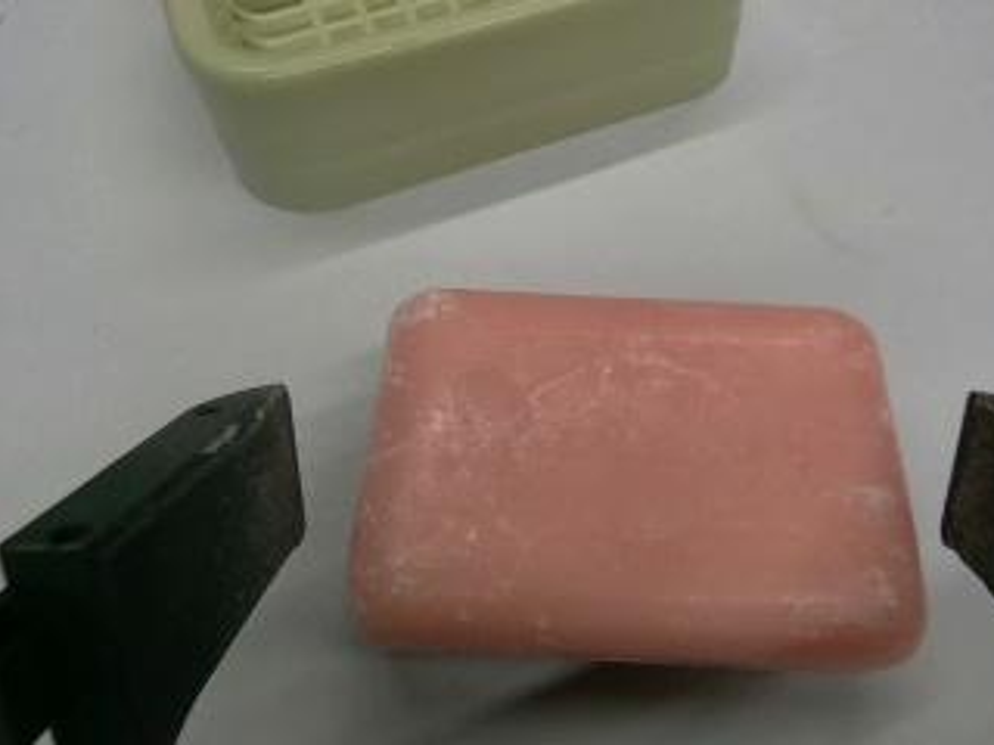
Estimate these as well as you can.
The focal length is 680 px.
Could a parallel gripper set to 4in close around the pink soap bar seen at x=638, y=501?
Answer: Yes
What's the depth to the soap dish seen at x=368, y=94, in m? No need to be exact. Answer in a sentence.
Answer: The soap dish seen at x=368, y=94 is at a depth of 0.13m.
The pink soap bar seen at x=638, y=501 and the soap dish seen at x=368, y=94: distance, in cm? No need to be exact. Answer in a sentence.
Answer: The direct distance between the pink soap bar seen at x=638, y=501 and the soap dish seen at x=368, y=94 works out to 9cm.
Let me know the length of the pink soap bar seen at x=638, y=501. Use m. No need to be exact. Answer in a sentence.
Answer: At full length, the pink soap bar seen at x=638, y=501 measures close to 0.07m.
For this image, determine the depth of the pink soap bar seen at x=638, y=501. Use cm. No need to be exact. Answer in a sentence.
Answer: The pink soap bar seen at x=638, y=501 appears at a camera distance of 9cm.
